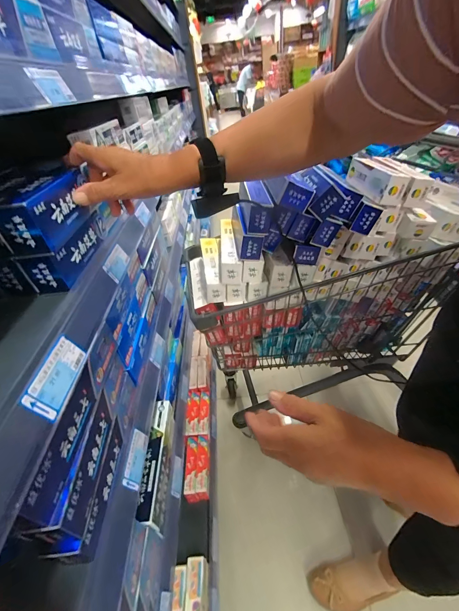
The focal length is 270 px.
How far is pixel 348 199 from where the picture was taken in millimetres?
512

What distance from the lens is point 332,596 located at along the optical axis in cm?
70.2

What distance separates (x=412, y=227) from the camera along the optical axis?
55.7cm

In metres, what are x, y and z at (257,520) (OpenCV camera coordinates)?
(0.116, 0.892, 1.098)

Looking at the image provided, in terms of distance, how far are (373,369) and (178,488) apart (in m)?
0.642

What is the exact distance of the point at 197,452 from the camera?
31.54 inches

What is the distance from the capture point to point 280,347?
2.503ft

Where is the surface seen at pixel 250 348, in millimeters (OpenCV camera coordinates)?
(60, 122, 754)

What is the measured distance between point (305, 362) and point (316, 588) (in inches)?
24.02

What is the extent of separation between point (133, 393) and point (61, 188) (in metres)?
0.327

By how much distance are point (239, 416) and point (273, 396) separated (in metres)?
0.757

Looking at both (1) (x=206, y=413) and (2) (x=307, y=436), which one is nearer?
(2) (x=307, y=436)

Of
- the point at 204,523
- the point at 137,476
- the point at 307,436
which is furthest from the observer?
the point at 204,523

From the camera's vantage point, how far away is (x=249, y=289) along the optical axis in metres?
0.606

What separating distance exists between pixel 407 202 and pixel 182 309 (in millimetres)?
733

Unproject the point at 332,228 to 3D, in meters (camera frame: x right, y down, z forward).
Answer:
(0.202, -0.151, 0.528)

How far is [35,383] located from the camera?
0.249m

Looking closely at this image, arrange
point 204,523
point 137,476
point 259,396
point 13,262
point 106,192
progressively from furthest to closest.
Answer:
point 259,396
point 204,523
point 137,476
point 106,192
point 13,262

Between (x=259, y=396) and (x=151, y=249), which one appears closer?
(x=151, y=249)

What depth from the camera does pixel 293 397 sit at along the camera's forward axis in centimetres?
29.5

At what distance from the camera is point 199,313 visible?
0.634m

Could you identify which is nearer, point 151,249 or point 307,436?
point 307,436

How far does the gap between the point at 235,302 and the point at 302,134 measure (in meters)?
0.360
